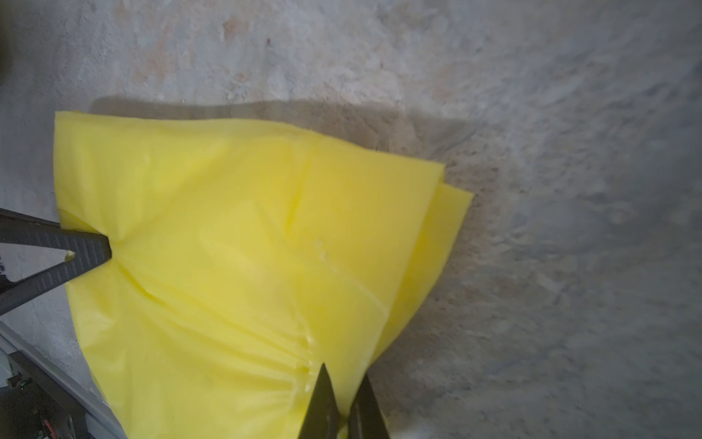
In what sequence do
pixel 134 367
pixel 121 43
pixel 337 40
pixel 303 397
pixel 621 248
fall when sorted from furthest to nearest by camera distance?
pixel 134 367 → pixel 121 43 → pixel 303 397 → pixel 337 40 → pixel 621 248

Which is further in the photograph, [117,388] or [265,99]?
[117,388]

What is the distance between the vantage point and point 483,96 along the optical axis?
68 mm

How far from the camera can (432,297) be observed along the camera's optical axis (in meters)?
0.08

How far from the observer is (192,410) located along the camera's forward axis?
0.14 m

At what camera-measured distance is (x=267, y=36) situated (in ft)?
0.31

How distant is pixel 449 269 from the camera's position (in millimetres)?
80

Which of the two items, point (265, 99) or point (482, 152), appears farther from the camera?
point (265, 99)

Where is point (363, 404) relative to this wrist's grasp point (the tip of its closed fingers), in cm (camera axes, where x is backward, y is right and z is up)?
(2.6, 0.5, 0.4)

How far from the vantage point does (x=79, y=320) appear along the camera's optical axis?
181mm

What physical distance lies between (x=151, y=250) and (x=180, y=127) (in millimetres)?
65

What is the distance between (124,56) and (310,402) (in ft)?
0.62

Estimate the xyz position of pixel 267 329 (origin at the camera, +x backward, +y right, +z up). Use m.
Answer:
(-0.108, -0.033, -0.042)

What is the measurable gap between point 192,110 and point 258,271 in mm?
81

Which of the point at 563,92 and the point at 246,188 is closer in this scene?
the point at 563,92

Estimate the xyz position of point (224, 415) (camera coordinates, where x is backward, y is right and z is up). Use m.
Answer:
(-0.125, -0.060, -0.089)

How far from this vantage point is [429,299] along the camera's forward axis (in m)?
0.08

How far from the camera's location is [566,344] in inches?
2.72

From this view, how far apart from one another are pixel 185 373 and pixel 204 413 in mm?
22

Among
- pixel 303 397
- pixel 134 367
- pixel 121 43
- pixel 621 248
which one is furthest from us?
pixel 134 367

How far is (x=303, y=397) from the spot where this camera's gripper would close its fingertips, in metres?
0.03

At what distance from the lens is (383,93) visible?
8.0 centimetres

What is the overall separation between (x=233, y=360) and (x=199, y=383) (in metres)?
0.03

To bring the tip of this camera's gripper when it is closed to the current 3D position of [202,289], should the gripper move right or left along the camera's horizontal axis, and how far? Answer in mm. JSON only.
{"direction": "left", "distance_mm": 70}

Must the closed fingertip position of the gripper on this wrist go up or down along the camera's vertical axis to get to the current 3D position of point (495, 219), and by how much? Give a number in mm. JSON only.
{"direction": "up", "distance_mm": 53}

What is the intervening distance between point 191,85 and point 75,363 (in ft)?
1.06

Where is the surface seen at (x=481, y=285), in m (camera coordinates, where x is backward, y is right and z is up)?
(-0.076, 0.043, -0.017)
